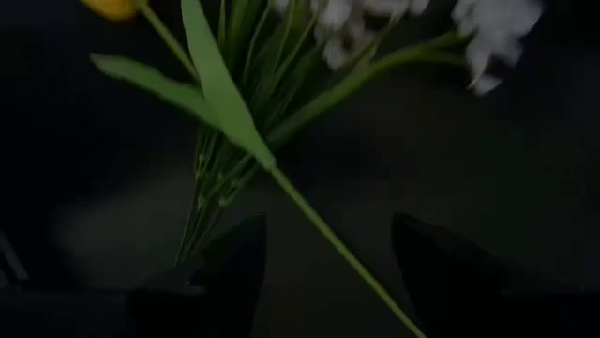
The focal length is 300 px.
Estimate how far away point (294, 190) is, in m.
0.202
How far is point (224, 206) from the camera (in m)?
0.203
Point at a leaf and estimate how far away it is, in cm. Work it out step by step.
Pixel: (223, 97)
Opposite edges: (205, 94), (233, 81)
Size in pixels = √((233 - 205)² + (94 - 81)²) = 31 px
Real size ≈ 1.8 cm
Depth = focal length × real size / size in pixels = 300 × 1.8 / 31 = 17.4 cm
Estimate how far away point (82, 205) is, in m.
0.199
